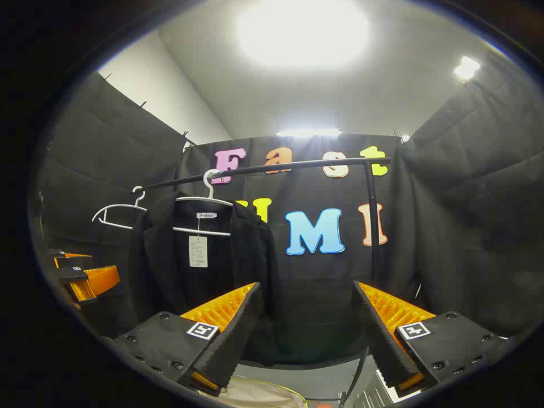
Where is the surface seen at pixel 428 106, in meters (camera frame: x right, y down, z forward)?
(2.112, -1.677, 1.491)

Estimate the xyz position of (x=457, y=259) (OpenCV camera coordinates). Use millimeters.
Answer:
(849, 300, 473)

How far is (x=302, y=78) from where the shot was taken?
168.6cm

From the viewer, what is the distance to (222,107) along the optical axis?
2.293 metres

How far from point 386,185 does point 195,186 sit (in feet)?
4.417

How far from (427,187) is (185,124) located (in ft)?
8.813

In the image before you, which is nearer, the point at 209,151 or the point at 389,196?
the point at 389,196

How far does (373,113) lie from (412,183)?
1.888 meters

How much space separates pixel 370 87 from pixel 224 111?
6.868ft

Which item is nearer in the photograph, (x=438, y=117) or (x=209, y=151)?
(x=438, y=117)

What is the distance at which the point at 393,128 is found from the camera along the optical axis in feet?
7.410

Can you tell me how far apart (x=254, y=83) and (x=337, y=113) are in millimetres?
1302

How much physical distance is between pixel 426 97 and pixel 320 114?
1647 millimetres

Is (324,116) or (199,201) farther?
(324,116)

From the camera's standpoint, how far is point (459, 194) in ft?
1.630

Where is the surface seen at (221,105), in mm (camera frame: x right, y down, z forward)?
(-820, -1622, 2255)

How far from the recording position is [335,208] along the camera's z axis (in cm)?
105.8

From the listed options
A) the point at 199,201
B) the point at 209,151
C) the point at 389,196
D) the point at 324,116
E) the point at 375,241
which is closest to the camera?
the point at 375,241

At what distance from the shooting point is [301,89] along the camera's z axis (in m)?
1.882

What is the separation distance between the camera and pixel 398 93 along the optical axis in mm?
1518

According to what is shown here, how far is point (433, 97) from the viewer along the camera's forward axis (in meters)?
1.275

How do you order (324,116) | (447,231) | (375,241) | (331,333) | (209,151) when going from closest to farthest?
(375,241), (447,231), (331,333), (209,151), (324,116)

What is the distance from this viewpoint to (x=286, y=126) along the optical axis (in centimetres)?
268.7
